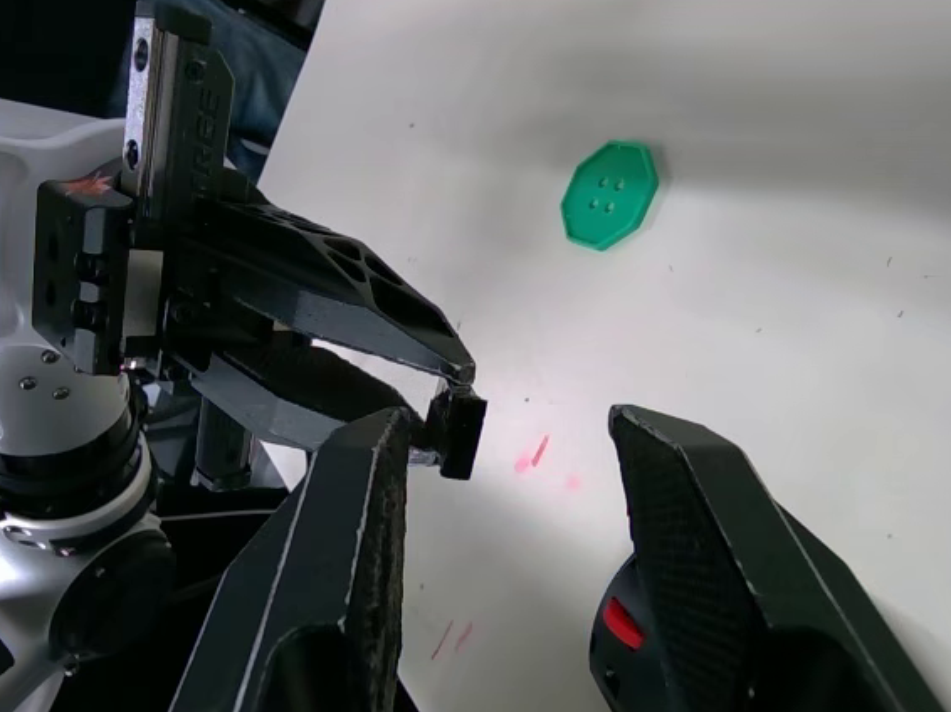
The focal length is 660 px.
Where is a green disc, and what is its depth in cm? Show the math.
Location: (615, 182)
Edges: (584, 244), (634, 143)
Apparent size = sqrt((634 - 584)**2 + (244 - 143)**2) = 113 px
Actual size ~ 4.3 cm
Distance = focal length * actual size / apparent size = 660 * 4.3 / 113 = 25.1 cm
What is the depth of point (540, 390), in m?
0.278
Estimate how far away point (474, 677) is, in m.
0.271
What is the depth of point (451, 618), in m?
0.290
